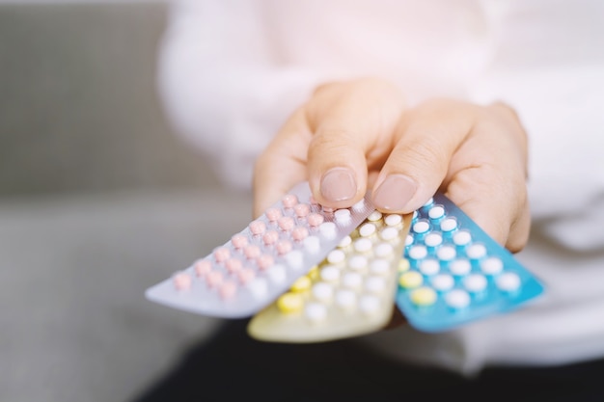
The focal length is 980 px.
Q: dist the blister pack near (261, 257) to the blue blister pack near (457, 272), in centimeters? A rough figure will do.
A: 6
